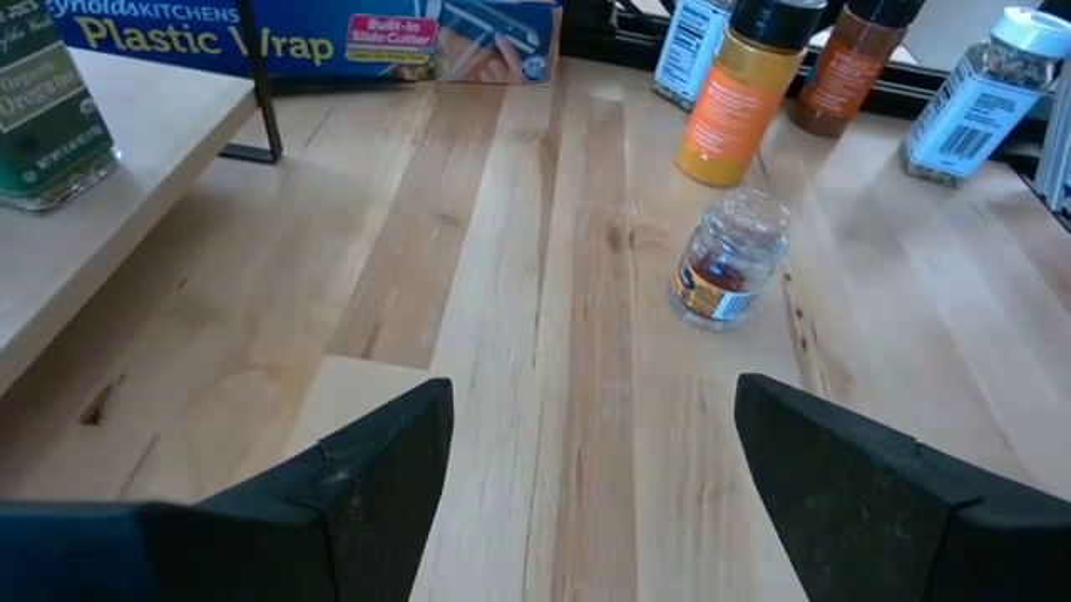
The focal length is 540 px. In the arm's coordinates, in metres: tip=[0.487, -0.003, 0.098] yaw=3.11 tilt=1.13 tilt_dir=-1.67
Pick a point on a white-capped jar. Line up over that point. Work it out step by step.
White-capped jar: pixel (981, 101)
Spot straight below the gripper: (528, 573)
Gap right in the picture ≈ 0.283 m
Gap up in the picture ≈ 0.274 m
Picture right, in the arm's axes = (cos(yaw), sin(yaw)) = (cos(3.11), sin(3.11)) = (-1.000, 0.032)
Picture up, in the arm's axes = (-sin(yaw), cos(yaw)) = (-0.032, -1.000)
Move = gap right × picture right + gap up × picture up = 0.283 × (-1.000, 0.032) + 0.274 × (-0.032, -1.000) = (-0.292, -0.265) m
Goal = tip + move = (0.487, -0.003) + (-0.292, -0.265) = (0.195, -0.268) m
Distance to move = √((-0.292)² + (-0.265)²) = 0.394 m
Lined up before moving (within 0.02 m)? 0.394 ≥ 0.02, so no
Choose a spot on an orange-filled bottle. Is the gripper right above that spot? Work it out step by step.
Orange-filled bottle: pixel (747, 101)
Spot straight below the gripper: (528, 573)
Gap right in the picture ≈ 0.116 m
Gap up in the picture ≈ 0.237 m
Picture right, in the arm's axes = (cos(yaw), sin(yaw)) = (cos(3.11), sin(3.11)) = (-1.000, 0.032)
Picture up, in the arm's axes = (-sin(yaw), cos(yaw)) = (-0.032, -1.000)
Move = gap right × picture right + gap up × picture up = 0.116 × (-1.000, 0.032) + 0.237 × (-0.032, -1.000) = (-0.124, -0.233) m
Goal = tip + move = (0.487, -0.003) + (-0.124, -0.233) = (0.363, -0.236) m
Distance to move = √((-0.124)² + (-0.233)²) = 0.264 m
Lined up (within 0.02 m)? 0.264 ≥ 0.02, so no
